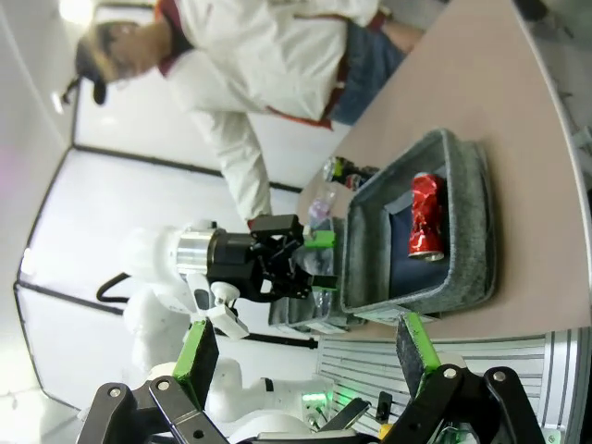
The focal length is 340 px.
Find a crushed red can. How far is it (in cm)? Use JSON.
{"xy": [426, 245], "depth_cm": 42.0}
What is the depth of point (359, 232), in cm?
60.9
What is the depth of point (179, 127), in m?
1.75
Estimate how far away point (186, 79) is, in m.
0.84
